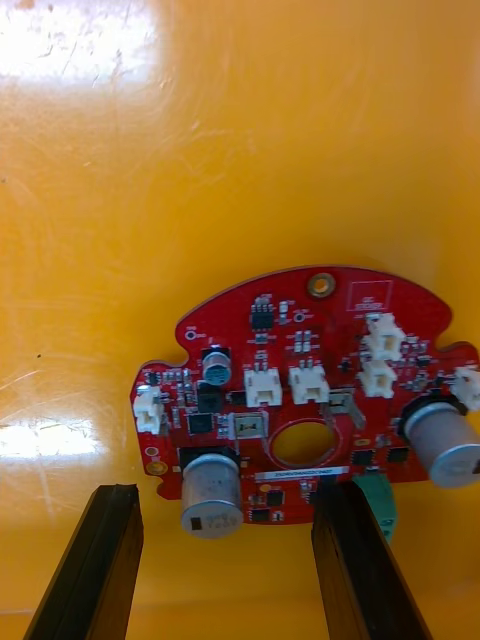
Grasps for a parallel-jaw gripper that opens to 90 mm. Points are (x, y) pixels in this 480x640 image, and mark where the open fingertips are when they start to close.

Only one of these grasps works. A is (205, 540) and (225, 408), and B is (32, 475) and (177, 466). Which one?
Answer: A

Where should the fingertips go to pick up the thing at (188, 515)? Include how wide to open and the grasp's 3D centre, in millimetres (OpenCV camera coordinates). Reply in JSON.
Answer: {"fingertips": [[141, 485], [278, 478]], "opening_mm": 38, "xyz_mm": [-5, 48, 108]}

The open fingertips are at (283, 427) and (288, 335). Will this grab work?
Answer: Yes

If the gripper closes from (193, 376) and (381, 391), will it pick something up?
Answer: No

